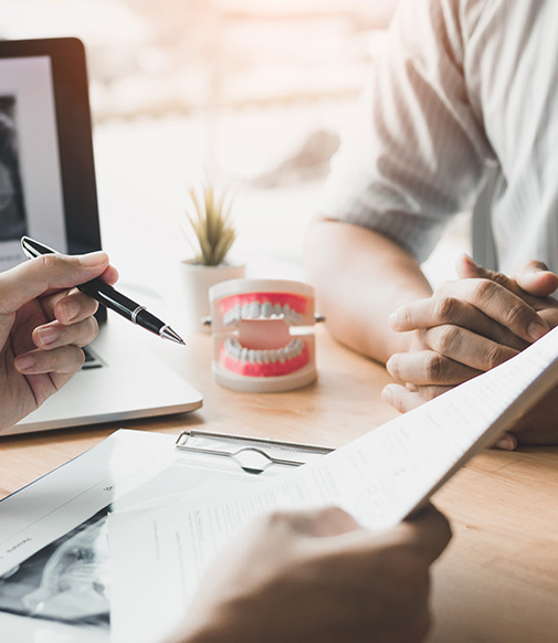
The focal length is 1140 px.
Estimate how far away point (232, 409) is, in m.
0.82
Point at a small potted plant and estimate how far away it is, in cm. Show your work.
Position in the image: (207, 249)
Opposite edges: (199, 330), (213, 185)
Size in the image = √((213 - 199)² + (330 - 185)²) = 146 px
True size ≈ 12.6 cm
Depth = focal length × true size / size in the image = 1140 × 12.6 / 146 = 98.4 cm
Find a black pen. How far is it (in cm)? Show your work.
Position in the image: (109, 296)
Opposite edges: (21, 240), (183, 343)
Size in the image = √((183 - 21)² + (343 - 240)²) = 192 px
True size ≈ 12.4 cm
Depth = focal length × true size / size in the image = 1140 × 12.4 / 192 = 73.6 cm
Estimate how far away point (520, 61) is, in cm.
99.9
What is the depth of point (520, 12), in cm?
98.3
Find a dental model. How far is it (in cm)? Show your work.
Position in the image: (263, 335)
Opposite edges: (250, 280), (276, 391)
Size in the image = √((276 - 250)² + (391 - 280)²) = 114 px
True size ≈ 8.7 cm
Depth = focal length × true size / size in the image = 1140 × 8.7 / 114 = 87.0 cm
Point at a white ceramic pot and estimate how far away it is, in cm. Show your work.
Position in the image: (201, 290)
Opposite edges: (185, 326), (216, 265)
Size in the image = √((216 - 185)² + (326 - 265)²) = 68 px
True size ≈ 5.8 cm
Depth = focal length × true size / size in the image = 1140 × 5.8 / 68 = 97.2 cm
